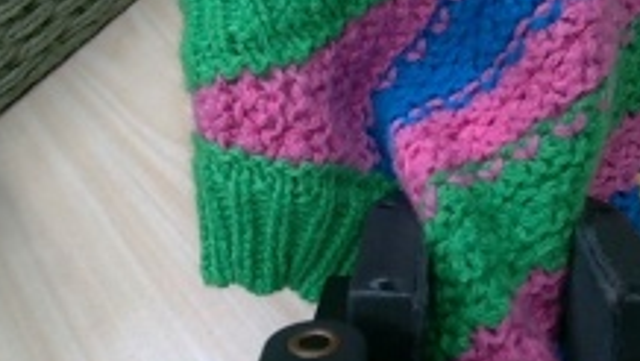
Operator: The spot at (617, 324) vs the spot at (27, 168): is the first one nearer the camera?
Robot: Yep.
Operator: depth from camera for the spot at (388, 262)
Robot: 7.8 cm.
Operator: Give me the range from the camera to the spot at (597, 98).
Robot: 8.0 cm.
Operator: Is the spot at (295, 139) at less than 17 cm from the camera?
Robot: Yep.
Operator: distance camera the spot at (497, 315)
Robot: 7.9 cm.
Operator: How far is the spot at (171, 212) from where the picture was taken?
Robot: 29.6 cm.
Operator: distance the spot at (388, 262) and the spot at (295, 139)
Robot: 2.4 cm.
